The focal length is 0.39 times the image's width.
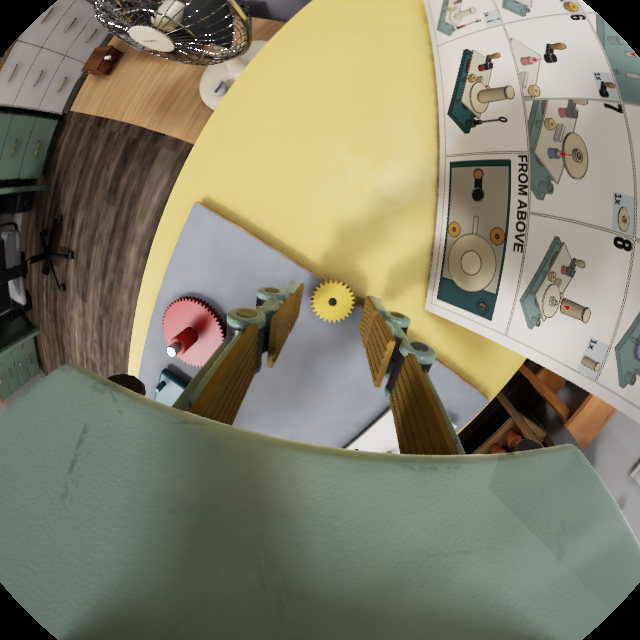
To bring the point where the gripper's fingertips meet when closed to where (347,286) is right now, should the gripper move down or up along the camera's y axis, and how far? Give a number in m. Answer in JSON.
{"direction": "up", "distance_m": 0.028}

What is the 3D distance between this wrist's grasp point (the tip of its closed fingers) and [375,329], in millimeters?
46

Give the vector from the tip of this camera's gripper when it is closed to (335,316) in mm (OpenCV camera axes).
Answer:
(5, 1, 38)

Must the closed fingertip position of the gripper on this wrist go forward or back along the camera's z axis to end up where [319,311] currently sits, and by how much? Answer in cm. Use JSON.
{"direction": "forward", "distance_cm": 3.7}

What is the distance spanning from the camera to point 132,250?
104.9 cm

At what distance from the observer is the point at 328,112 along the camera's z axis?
0.608 feet

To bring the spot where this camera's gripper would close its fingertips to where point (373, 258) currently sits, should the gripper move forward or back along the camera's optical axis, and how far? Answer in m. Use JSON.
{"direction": "forward", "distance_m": 0.037}

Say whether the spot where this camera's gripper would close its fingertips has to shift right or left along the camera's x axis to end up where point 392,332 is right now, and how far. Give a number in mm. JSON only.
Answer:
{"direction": "right", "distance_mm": 35}

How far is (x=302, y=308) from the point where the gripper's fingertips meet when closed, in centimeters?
5.5

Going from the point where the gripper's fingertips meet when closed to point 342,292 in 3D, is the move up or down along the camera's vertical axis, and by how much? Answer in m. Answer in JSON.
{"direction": "up", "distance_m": 0.021}

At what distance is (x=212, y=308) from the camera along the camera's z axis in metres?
0.254

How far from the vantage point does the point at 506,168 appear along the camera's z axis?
0.438ft

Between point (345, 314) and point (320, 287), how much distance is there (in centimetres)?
3.5

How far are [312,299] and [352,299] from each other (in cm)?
3.9

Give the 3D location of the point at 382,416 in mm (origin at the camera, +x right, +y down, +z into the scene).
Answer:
(75, 116, 279)

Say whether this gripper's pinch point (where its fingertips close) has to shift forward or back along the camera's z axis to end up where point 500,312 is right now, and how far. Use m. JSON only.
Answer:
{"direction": "back", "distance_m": 0.032}

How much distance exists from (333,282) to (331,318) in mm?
35

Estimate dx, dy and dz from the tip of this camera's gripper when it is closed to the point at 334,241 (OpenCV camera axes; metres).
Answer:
(0.005, -0.072, 0.034)

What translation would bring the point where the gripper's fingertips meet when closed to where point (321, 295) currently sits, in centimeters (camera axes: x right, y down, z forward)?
(-0.8, -1.9, 3.1)

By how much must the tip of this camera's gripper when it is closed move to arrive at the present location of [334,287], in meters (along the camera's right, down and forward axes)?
(0.004, -0.026, 0.028)
